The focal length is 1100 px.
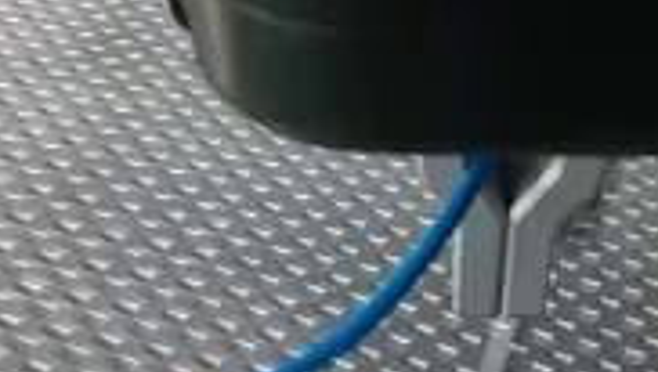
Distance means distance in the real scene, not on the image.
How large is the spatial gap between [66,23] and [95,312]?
22.6cm

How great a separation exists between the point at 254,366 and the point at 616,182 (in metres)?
0.227

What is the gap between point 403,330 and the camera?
17.92 inches

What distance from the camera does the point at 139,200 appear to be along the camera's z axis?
0.505 metres

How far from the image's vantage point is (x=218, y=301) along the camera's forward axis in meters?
0.459

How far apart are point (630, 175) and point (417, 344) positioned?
17.9 centimetres

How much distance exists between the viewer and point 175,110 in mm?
565

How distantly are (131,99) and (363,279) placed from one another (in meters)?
0.169

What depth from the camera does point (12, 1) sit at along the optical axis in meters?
0.632

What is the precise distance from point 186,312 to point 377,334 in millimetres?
79

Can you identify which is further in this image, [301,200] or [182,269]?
[301,200]

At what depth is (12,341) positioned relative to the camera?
0.431 meters

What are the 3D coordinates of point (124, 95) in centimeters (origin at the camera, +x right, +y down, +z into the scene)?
(-10.3, -4.6, 57.1)

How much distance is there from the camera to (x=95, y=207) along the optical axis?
1.638 ft

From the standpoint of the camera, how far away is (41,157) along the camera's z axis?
0.524 meters

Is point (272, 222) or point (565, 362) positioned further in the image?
point (272, 222)

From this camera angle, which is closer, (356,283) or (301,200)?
(356,283)

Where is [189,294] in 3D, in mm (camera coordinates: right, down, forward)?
(-57, 45, 460)

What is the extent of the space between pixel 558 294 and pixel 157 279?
0.175m

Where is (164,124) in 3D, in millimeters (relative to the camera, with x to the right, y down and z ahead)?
(-81, -30, 555)

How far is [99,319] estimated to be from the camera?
44.8 cm
